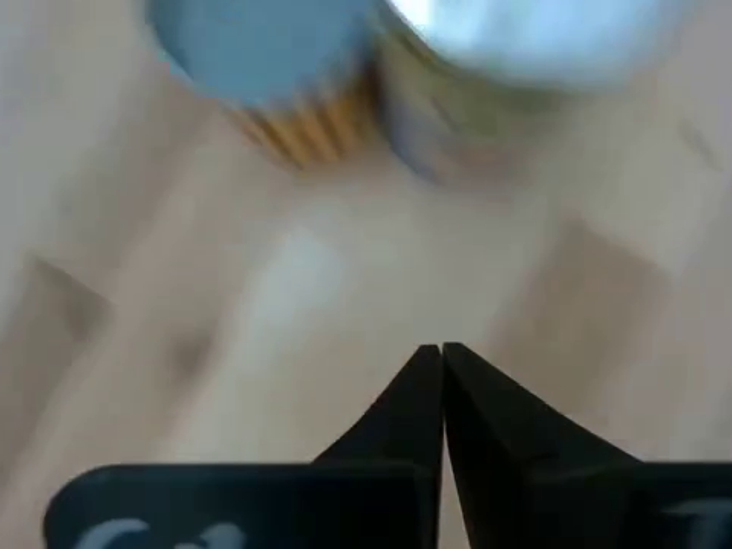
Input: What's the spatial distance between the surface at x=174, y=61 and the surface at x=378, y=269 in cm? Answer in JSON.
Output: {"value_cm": 10}
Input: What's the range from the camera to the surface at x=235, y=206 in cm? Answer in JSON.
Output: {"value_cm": 20}
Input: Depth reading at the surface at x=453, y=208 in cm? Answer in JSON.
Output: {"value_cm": 19}
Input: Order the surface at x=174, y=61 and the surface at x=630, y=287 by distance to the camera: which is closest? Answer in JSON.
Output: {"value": "surface at x=174, y=61"}
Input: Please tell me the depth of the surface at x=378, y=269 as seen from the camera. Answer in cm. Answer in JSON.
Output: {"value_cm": 19}
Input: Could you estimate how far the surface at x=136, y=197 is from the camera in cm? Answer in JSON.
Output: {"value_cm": 20}
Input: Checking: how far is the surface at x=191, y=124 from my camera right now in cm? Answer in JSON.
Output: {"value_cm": 20}
